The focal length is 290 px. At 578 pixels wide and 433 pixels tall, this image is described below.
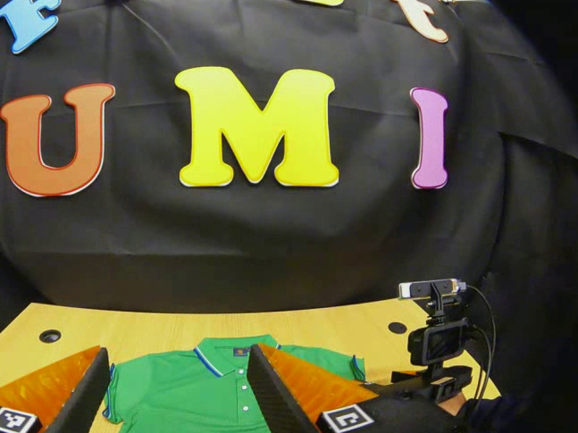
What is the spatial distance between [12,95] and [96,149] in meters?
0.326

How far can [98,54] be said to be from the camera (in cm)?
46.2

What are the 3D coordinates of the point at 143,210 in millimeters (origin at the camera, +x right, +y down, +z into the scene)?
(-300, -18, 539)

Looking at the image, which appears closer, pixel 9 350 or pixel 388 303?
pixel 9 350

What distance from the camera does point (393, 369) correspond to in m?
0.466

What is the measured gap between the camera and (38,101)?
1.399ft

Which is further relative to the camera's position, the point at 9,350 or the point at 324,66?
the point at 324,66

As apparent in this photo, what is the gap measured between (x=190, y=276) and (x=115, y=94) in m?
0.502

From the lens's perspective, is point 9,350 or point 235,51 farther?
point 235,51

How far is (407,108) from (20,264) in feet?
3.552

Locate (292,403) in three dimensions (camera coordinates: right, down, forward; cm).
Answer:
(0.9, 7.9, 8.9)

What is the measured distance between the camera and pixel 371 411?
74mm

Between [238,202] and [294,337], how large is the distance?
35.0 cm

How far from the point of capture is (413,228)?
731mm

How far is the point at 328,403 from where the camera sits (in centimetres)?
8.9

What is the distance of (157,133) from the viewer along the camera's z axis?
20.87 inches

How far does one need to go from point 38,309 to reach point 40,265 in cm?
14.1

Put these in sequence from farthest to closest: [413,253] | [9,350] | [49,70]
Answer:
1. [413,253]
2. [49,70]
3. [9,350]

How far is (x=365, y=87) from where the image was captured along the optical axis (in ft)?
2.140

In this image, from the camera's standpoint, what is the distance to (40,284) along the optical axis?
1.599ft

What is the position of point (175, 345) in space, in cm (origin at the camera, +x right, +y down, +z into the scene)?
(-21.1, 29.7, 48.8)

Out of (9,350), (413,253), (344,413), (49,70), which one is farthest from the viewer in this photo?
(413,253)

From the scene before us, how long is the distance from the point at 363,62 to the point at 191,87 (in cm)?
46.3
